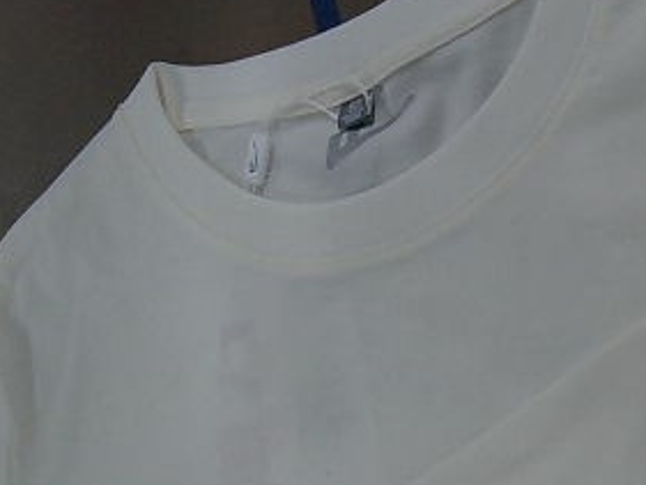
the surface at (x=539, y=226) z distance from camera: 33.6 cm.
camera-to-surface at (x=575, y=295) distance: 32.4 cm.
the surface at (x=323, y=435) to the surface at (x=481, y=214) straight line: 9.4 cm.
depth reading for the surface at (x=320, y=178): 38.8 cm.
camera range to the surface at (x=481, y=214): 34.9 cm.
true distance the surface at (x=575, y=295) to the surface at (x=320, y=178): 10.9 cm.
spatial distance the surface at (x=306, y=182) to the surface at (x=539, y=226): 9.4 cm.
